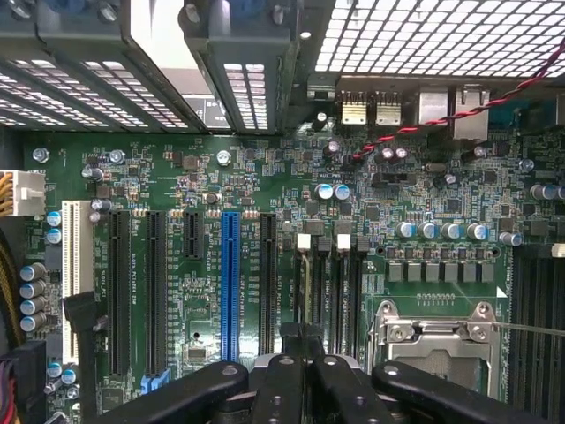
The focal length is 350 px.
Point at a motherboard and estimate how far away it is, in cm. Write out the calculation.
Pixel: (207, 242)
Edges: (40, 277), (511, 273)
Span in pixels = √((511 − 40)² + (277 − 273)²) = 471 px
Physical span ≈ 26.8 cm
Distance = focal length × physical span / span in pixels = 350 × 26.8 / 471 = 19.9 cm
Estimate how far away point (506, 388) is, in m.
0.200
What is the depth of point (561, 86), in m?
0.167
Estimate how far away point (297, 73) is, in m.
0.158
